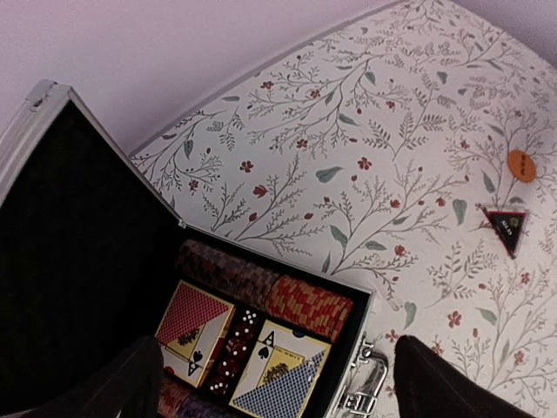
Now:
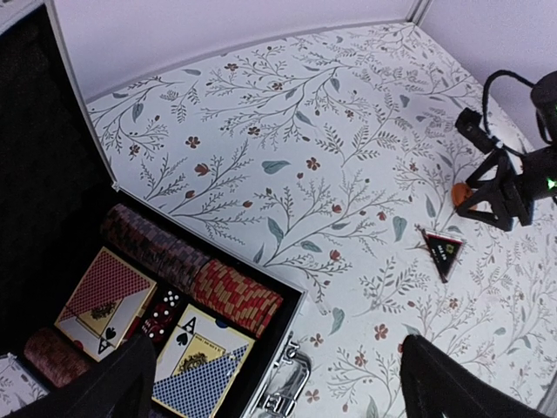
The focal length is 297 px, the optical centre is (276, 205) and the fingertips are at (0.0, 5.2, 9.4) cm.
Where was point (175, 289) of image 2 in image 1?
[252, 308]
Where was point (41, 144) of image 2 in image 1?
[102, 207]
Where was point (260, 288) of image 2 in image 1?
[330, 296]
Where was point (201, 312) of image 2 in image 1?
[278, 325]
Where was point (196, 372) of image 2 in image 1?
[279, 381]
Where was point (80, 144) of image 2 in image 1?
[140, 195]
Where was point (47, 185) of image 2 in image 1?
[118, 238]
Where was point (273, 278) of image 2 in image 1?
[341, 284]
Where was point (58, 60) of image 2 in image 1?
[99, 137]
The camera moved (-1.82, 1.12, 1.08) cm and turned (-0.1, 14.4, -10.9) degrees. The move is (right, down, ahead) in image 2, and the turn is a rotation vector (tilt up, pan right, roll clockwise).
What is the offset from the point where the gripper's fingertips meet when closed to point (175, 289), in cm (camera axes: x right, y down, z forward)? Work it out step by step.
Same point in image 1: (252, 308)
Lens distortion: too large to triangulate
Depth by eye ≈ 24.1 cm
Right of the camera ≈ -8.8 cm
Down from the camera ≈ 7.3 cm
Offset = (right, down, depth) − fingertips = (-8.8, 7.3, 24.1) − (0.0, 5.2, 9.4) = (-8.8, 2.1, 14.7) cm
Is that point where the fingertips would close? no
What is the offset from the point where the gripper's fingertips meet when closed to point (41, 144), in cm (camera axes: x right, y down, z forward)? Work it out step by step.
Same point in image 1: (102, 207)
Lens distortion: too large to triangulate
Depth by eye ≈ 14.3 cm
Right of the camera ≈ -14.7 cm
Down from the camera ≈ -3.8 cm
Offset = (right, down, depth) − fingertips = (-14.7, -3.8, 14.3) − (0.0, 5.2, 9.4) = (-14.7, -9.0, 4.9) cm
Is that point where the fingertips would close? no
